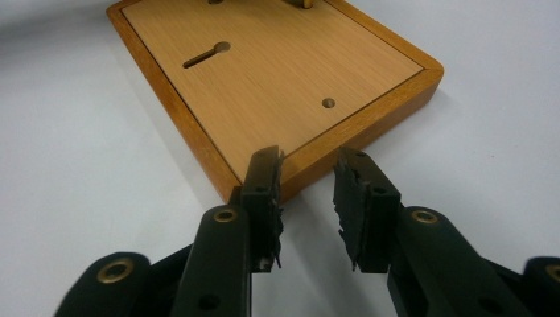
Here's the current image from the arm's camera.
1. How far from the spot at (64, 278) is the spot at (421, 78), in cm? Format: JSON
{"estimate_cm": 17.4}
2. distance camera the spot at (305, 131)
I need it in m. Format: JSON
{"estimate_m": 0.108}
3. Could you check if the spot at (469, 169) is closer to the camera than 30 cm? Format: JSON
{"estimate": true}
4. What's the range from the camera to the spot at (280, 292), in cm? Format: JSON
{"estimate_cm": 11.2}
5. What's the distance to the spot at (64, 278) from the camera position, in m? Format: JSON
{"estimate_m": 0.120}
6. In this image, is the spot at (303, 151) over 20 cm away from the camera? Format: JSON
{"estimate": false}
